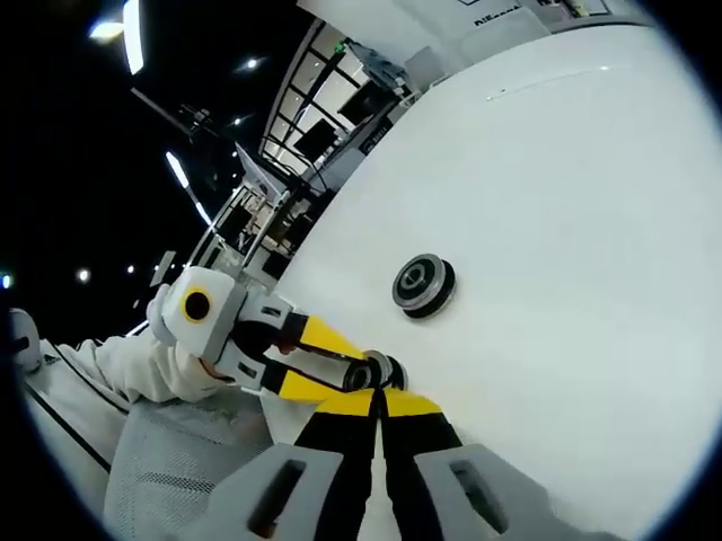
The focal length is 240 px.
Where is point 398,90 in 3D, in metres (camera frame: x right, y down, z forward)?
(0.257, -1.833, 1.815)

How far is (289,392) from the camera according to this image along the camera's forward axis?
14.5 centimetres

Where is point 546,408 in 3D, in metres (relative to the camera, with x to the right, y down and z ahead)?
(0.072, 0.055, 0.068)

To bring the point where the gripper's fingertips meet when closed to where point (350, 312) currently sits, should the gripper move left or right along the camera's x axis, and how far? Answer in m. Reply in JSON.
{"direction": "left", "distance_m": 0.026}

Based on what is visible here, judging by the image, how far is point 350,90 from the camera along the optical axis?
289.3 cm

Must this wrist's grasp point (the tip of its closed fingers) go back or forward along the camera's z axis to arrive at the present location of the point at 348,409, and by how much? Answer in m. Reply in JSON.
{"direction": "back", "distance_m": 0.044}

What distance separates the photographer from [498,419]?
0.082m

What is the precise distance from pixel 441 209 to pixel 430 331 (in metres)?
0.123

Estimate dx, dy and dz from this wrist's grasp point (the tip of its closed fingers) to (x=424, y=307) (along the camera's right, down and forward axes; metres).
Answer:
(0.028, -0.043, 0.018)

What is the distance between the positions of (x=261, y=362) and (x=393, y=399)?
0.112 metres

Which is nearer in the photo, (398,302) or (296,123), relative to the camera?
(398,302)

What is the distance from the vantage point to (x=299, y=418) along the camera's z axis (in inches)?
7.44

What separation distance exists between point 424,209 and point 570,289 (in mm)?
172

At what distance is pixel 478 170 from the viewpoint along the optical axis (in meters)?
0.200

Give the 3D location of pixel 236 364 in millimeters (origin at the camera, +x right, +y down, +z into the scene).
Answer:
(-103, 66, 151)

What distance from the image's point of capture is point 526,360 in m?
0.089

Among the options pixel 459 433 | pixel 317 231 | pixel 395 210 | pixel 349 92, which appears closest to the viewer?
pixel 459 433

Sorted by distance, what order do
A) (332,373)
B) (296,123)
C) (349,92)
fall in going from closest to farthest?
(332,373), (349,92), (296,123)

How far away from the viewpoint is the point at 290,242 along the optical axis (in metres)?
3.784

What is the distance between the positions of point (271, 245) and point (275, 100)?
9.226 ft

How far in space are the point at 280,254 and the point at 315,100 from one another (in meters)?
2.855

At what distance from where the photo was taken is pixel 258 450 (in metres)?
0.195

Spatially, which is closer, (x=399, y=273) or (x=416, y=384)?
(x=416, y=384)

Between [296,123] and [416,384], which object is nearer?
[416,384]

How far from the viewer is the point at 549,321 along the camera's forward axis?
0.291 ft

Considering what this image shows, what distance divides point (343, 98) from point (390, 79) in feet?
6.012

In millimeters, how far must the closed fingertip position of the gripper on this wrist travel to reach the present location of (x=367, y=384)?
7
